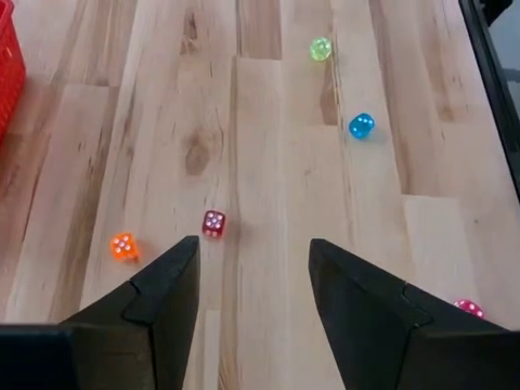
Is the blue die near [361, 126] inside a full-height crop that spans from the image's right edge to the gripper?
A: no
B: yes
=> B
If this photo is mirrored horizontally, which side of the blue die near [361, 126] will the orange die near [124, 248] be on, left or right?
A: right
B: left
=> A
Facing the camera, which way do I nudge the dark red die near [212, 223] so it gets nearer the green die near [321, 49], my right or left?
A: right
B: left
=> B
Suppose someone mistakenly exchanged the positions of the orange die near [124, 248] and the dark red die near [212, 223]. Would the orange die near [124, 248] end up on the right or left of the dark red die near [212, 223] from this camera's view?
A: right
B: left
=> A
